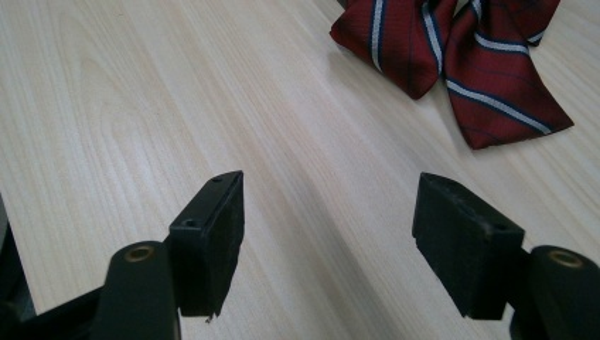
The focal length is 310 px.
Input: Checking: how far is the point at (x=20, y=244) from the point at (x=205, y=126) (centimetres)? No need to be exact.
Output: 11 centimetres
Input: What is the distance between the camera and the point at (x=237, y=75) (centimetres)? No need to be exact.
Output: 19 centimetres
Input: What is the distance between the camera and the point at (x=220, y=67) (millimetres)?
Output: 191 millimetres
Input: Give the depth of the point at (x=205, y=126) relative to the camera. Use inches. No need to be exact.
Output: 7 inches
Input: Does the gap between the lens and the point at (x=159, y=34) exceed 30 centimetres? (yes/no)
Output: No
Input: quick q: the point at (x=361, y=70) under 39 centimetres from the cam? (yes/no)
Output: Yes
